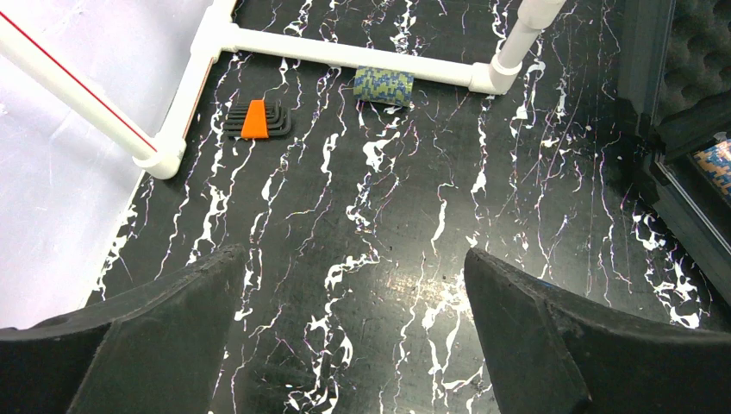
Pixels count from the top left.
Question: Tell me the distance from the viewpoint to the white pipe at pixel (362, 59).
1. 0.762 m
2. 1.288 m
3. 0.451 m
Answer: 3

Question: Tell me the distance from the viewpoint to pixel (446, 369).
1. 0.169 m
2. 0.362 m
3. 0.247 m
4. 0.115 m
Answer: 2

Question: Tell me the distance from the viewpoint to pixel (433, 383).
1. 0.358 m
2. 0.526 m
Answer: 1

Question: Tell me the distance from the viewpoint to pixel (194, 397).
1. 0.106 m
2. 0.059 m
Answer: 1

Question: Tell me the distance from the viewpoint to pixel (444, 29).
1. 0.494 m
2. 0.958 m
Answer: 1

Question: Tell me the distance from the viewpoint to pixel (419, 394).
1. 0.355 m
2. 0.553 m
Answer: 1

